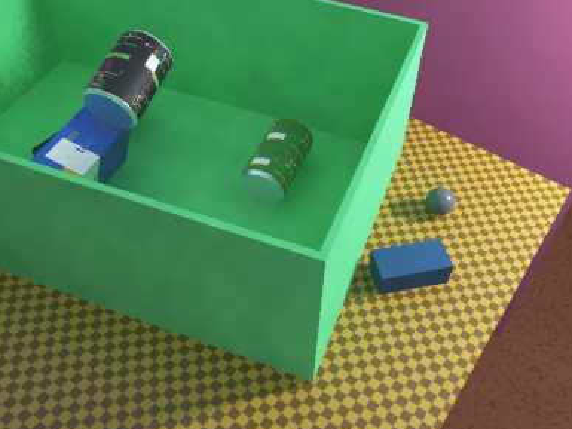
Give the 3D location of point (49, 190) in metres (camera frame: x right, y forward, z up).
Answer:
(-0.222, 0.580, 0.023)

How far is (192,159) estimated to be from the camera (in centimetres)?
88.4

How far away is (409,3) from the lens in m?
1.232

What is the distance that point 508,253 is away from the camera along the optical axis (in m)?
0.782

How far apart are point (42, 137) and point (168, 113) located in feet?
0.612

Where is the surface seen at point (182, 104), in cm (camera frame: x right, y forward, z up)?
(-16.5, 96.6, 17.6)

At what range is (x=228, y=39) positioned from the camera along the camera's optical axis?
872mm

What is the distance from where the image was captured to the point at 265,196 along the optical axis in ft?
2.642

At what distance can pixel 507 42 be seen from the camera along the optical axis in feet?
3.776

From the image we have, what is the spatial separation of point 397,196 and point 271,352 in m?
0.313

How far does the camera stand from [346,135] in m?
0.919

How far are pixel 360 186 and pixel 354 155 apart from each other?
334 mm

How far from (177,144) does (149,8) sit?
0.204m

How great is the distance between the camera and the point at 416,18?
1244 millimetres
